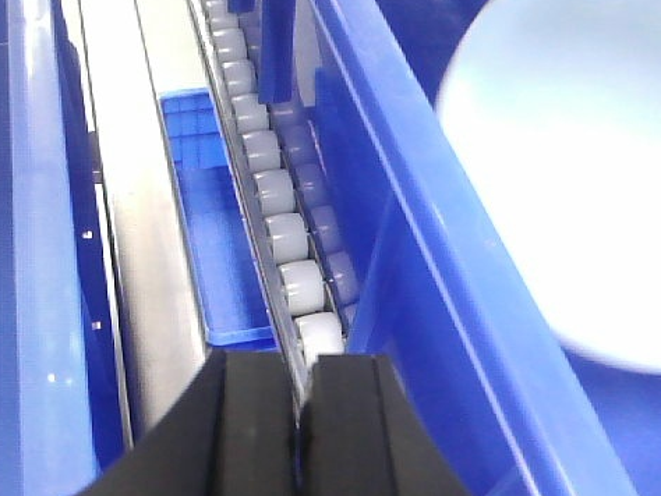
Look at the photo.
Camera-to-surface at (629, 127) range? 38.4cm
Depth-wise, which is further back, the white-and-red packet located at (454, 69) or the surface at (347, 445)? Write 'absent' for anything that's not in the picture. absent
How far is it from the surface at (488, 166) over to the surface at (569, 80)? 6.7cm
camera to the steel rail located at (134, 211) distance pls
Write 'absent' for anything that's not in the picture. 38.7cm
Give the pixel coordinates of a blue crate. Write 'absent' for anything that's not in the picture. (431, 310)
